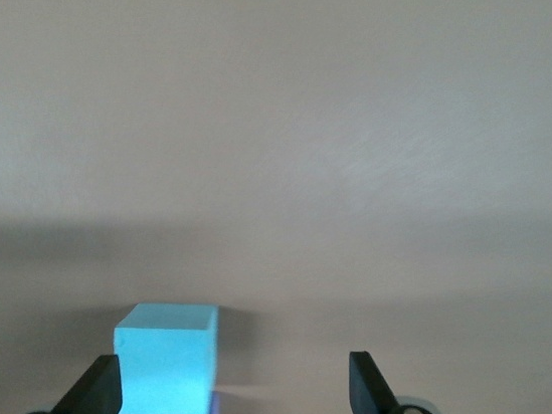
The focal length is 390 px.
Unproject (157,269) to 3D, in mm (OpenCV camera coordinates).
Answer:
(-93, 49, 300)

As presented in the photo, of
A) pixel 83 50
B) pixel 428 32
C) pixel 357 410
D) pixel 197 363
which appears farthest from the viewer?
pixel 428 32

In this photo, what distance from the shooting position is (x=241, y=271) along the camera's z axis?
1.003 feet

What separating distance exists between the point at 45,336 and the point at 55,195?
11.0 centimetres

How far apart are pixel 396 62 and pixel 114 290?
0.285m

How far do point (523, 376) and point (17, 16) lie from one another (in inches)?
19.44

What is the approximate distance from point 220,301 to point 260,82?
174mm

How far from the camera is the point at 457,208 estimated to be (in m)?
0.318

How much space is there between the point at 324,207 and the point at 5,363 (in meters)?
0.278

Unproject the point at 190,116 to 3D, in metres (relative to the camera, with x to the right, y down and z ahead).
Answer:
(-0.066, -0.070, 0.300)

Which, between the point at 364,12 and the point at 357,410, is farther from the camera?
the point at 364,12

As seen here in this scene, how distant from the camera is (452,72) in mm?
315

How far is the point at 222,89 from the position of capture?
30.1 centimetres

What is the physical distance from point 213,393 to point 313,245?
14.1 centimetres

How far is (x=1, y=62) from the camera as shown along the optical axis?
0.288 metres

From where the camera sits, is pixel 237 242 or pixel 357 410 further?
pixel 237 242

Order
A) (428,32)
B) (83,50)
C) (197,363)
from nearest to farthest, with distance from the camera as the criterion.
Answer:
(197,363) < (83,50) < (428,32)

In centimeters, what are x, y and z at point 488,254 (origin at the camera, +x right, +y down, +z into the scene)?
(17.3, 3.9, 32.1)

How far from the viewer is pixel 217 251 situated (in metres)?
0.304

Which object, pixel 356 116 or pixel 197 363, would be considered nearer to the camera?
pixel 197 363

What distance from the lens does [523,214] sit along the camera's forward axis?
0.323 metres

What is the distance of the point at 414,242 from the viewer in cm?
31.6

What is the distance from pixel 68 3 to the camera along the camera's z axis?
0.954 ft
